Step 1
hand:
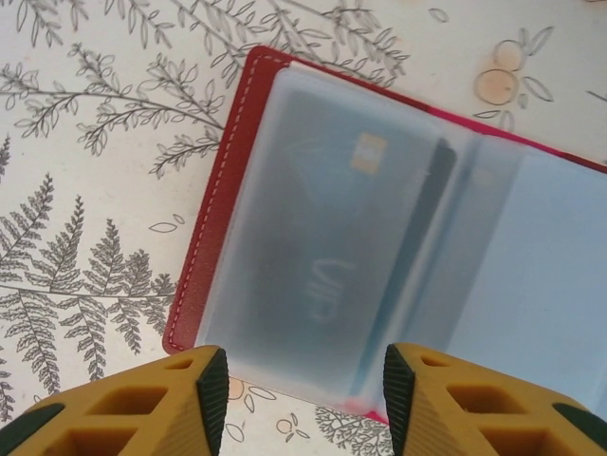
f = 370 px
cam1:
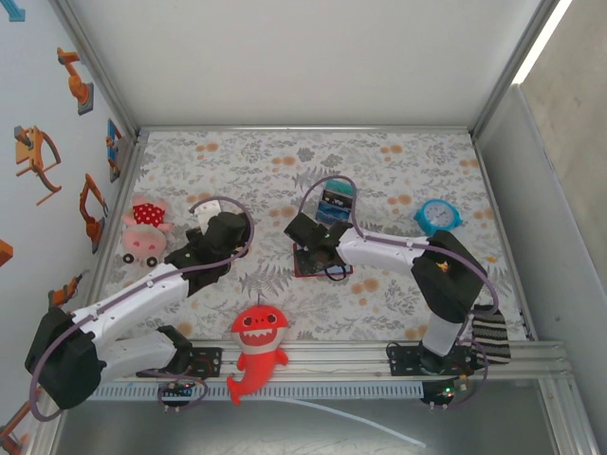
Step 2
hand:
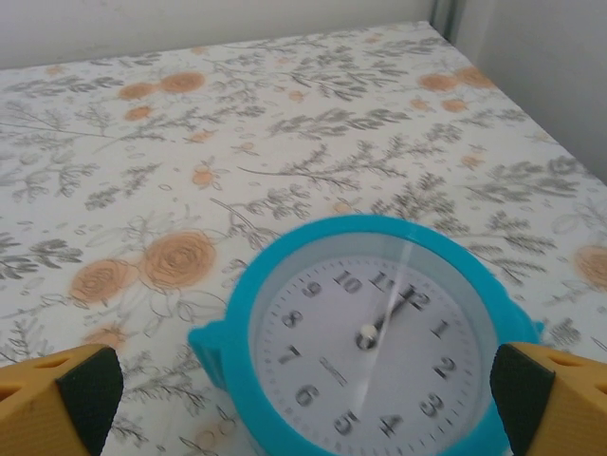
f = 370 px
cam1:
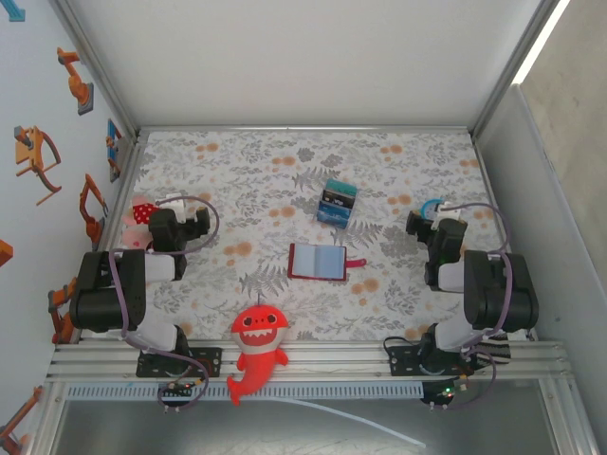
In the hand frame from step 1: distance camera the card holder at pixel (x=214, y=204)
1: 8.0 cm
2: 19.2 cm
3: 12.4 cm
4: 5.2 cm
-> 3
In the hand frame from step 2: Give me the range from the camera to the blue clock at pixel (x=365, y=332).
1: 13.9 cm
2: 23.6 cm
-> 1
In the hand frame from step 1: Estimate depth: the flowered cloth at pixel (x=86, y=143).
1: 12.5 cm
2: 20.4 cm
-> 1
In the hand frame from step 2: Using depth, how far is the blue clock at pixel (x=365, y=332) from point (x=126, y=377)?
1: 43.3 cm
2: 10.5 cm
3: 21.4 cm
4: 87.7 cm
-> 2
